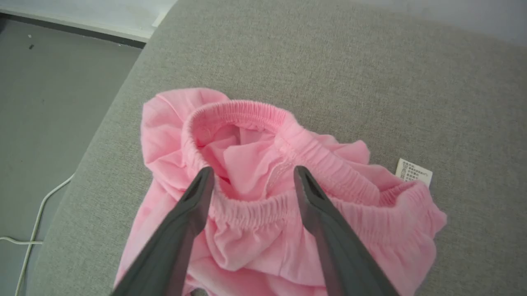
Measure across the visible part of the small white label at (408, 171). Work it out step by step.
Real size ≈ 2.9 cm
Edges: (396, 166), (430, 181)
Apparent size = √((430 − 396)² + (181 − 166)²) = 37 px
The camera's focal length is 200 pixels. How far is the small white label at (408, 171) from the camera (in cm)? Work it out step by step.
Depth = focal length × real size / apparent size = 200 × 2.9 / 37 = 15.7 cm
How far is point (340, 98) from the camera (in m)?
0.197
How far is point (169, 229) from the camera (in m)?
0.066
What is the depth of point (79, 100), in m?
0.660
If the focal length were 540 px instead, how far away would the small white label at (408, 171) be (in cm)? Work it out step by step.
Depth = focal length × real size / apparent size = 540 × 2.9 / 37 = 42.3 cm
